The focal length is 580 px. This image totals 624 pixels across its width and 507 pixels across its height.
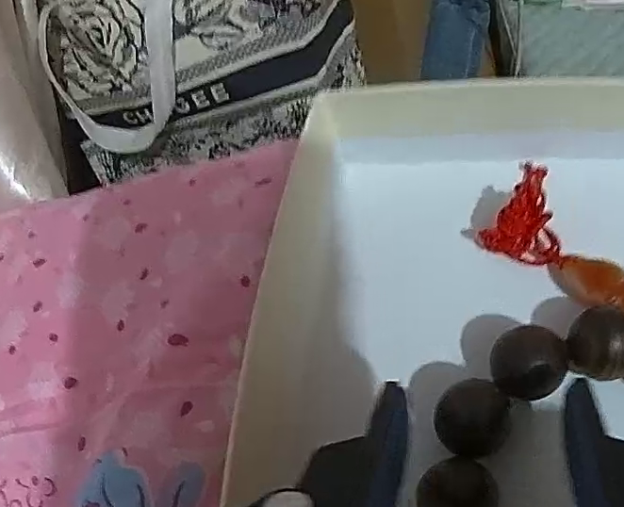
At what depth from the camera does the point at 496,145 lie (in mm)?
173

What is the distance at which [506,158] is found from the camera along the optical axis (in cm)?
17.5

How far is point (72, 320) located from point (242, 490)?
0.110m

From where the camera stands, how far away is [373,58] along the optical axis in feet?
1.934

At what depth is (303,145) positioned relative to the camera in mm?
164

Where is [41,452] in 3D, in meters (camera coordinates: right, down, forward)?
(-0.096, 0.064, 0.175)

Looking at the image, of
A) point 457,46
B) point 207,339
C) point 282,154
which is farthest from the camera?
point 457,46

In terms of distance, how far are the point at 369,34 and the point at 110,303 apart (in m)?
0.454

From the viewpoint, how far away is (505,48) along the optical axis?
0.672 meters

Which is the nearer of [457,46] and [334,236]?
[334,236]

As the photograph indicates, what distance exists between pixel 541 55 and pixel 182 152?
0.427m

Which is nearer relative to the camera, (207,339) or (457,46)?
(207,339)

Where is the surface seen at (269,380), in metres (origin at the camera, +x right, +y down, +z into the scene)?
(-0.011, 0.030, 0.141)

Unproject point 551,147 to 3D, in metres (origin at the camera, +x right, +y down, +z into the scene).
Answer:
(0.073, -0.033, 0.168)

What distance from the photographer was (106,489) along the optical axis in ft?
0.481

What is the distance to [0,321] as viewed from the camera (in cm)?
21.7

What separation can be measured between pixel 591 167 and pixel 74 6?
37.8 cm

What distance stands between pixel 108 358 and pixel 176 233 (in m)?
0.050

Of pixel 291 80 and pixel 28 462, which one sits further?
pixel 291 80

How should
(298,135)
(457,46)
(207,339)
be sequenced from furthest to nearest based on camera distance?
(457,46) > (298,135) > (207,339)

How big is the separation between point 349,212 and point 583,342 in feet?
0.278

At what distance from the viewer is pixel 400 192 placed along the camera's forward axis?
0.603 feet

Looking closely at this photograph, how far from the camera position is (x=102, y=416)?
0.172 metres
